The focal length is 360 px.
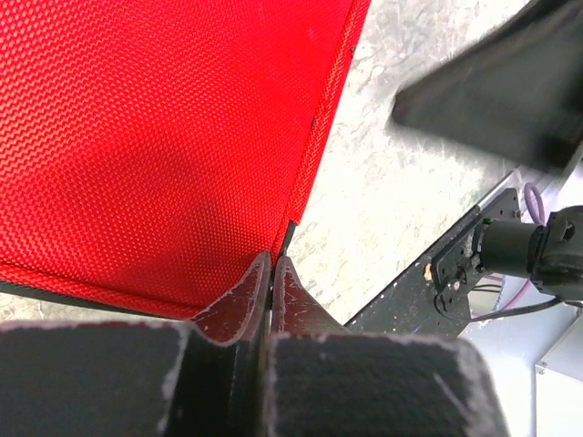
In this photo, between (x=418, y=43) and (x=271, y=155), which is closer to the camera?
(x=271, y=155)

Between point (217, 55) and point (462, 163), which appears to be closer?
point (217, 55)

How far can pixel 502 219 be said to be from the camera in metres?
0.454

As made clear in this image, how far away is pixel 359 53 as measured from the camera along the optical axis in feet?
0.992

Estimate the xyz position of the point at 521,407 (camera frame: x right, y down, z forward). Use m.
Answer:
(0.362, 0.292, 0.552)

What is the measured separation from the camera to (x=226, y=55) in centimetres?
16.0

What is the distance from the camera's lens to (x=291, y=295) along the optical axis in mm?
98

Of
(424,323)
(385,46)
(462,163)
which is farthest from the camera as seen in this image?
(462,163)

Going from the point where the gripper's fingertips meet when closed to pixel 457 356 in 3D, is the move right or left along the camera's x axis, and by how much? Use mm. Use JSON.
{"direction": "right", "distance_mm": 21}

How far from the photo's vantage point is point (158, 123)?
149mm

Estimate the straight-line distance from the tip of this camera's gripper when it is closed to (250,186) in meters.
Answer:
0.044

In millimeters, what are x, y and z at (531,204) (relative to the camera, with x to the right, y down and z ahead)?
(352, -24, 515)

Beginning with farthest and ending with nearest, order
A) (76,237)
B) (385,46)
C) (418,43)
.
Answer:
(418,43) → (385,46) → (76,237)

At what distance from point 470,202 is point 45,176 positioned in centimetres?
42.7

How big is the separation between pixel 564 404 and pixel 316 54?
26.53 inches

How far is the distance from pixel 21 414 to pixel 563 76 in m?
0.187

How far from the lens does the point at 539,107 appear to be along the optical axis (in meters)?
0.149

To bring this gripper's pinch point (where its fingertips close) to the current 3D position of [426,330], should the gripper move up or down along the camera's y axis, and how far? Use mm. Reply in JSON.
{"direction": "down", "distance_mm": 102}

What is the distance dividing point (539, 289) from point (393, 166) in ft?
0.662

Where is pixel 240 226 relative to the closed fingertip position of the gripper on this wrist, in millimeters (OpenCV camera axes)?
(-18, -15, 23)

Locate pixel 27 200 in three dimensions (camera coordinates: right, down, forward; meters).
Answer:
(-0.096, -0.007, 0.129)

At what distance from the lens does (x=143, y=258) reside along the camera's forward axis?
5.96 inches

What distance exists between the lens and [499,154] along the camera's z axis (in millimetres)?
163

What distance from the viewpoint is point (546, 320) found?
1.928 feet

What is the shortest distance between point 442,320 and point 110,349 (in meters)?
0.426

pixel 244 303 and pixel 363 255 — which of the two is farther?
pixel 363 255

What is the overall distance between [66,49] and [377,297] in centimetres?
30.0
